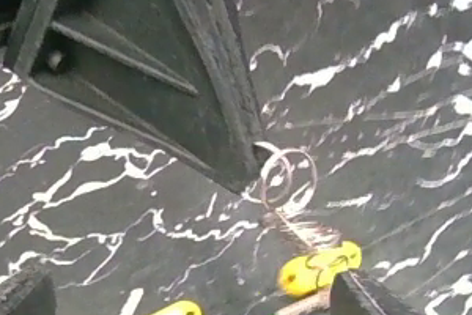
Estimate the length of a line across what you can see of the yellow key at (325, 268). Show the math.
True size ≈ 5.3 cm
Edges: (279, 284), (361, 256)
Size in the image = √((361 - 279)² + (284 - 256)²) = 87 px
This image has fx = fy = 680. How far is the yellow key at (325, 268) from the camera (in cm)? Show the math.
Depth = focal length · true size / size in the image = 680 · 5.3 / 87 = 41.4 cm
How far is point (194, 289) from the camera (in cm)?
41.8
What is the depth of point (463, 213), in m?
0.409
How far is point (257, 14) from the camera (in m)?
0.512
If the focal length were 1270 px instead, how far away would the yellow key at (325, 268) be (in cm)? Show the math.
Depth = focal length · true size / size in the image = 1270 · 5.3 / 87 = 77.4 cm
